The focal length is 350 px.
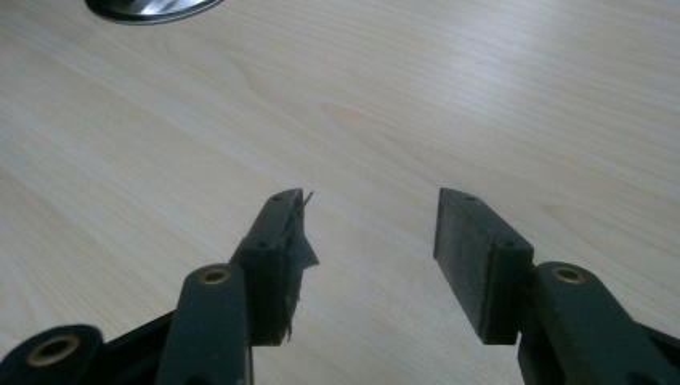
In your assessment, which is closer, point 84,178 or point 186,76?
point 84,178

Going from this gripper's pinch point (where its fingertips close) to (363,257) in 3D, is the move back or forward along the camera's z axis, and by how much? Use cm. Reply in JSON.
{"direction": "forward", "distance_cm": 6.1}

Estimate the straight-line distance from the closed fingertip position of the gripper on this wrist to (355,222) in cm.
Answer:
7.1

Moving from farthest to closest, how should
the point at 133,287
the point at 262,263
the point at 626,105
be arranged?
the point at 626,105, the point at 133,287, the point at 262,263

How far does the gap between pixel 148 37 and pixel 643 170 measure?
0.344 m

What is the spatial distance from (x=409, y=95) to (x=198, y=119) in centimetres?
13.8

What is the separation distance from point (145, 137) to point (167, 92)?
0.129ft

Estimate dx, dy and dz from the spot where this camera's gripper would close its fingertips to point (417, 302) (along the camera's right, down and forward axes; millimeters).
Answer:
(27, 45, 49)

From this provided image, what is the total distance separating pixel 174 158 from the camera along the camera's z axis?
212 millimetres

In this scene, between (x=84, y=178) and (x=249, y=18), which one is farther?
(x=249, y=18)

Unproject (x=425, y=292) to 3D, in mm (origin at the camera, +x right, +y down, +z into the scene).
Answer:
(40, 47, 163)

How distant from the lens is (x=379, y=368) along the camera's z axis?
14.9 centimetres

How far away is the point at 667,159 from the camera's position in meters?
0.188

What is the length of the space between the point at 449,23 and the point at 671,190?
6.78 inches

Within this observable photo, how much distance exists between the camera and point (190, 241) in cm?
18.4

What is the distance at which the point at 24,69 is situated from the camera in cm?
26.1

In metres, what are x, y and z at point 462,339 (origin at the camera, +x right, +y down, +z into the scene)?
(0.054, 0.065, 0.152)

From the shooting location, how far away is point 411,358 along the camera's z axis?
150 millimetres

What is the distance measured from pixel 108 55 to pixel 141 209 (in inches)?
5.87

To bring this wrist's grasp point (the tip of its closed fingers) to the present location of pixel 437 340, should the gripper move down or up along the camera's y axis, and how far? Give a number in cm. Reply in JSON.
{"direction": "down", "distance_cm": 5.9}

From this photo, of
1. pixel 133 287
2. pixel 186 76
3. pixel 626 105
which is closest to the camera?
pixel 133 287

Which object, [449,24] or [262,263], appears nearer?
[262,263]

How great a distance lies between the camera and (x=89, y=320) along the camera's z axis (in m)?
0.167

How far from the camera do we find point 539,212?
0.179 m

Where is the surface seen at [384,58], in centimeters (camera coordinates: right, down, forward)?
(3.1, -9.3, 24.3)

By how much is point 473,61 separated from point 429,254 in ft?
0.469

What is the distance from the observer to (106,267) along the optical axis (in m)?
0.180
